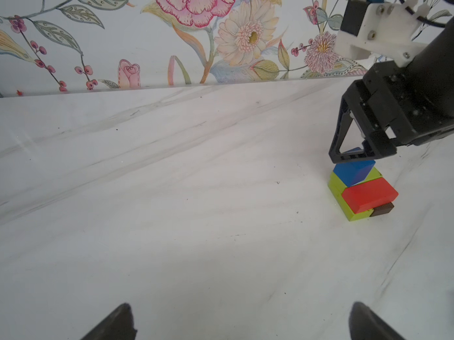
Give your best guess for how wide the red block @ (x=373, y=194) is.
roughly 3.2 centimeters
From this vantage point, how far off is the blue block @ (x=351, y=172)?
roughly 27.1 centimeters
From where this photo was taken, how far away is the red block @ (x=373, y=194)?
roughly 27.7 centimeters
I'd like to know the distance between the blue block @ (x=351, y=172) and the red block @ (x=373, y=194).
roughly 4.0 centimeters
